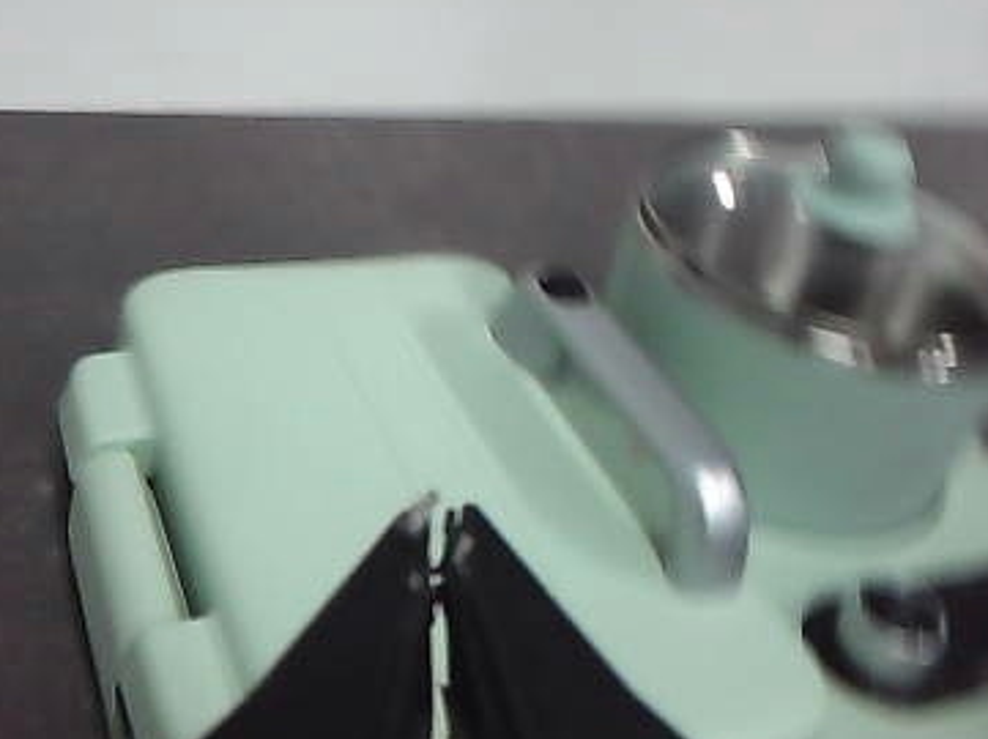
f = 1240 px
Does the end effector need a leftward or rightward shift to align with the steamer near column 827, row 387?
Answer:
Right, as far as I can tell.
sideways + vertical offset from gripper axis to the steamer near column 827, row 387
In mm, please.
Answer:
The alignment correction needed for the steamer near column 827, row 387 in the tool frame is 132 millimetres right and 123 millimetres down.
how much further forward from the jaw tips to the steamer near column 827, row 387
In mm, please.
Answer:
Close to 279 millimetres.
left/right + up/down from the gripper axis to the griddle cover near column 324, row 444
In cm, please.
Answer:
Move the gripper 3.9 centimetres left and 13.2 centimetres down.
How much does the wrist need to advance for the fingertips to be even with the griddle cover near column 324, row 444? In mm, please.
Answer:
Roughly 254 millimetres ahead of the tips.
